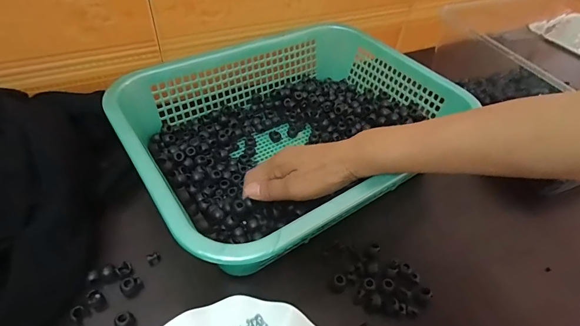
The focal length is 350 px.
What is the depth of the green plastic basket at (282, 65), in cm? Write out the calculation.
Edges: (173, 238), (443, 77)
Actual span ≈ 40.2 cm
Span in the image = sqrt((443 - 173)^2 + (238 - 77)^2) = 314 px
Distance = focal length * actual span / span in the image = 350 * 40.2 / 314 = 44.8 cm
